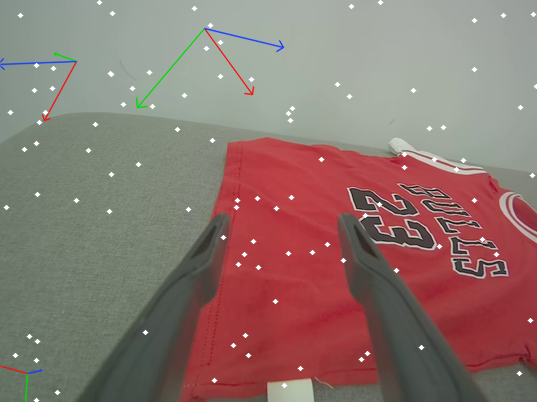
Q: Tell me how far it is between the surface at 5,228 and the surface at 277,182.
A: Best guess: 0.239 m.
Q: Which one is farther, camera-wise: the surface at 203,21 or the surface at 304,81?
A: The surface at 304,81 is the farther one.
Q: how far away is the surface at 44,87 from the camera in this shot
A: Roughly 0.538 m from the viewpoint.
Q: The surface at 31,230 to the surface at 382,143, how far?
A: Roughly 0.651 m.
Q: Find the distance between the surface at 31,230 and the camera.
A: It's 0.222 m away.
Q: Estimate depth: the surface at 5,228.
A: About 0.221 m from the camera.
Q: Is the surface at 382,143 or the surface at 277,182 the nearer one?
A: Pretty sure it's the surface at 277,182.
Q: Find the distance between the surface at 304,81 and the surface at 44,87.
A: That's roughly 0.522 m.
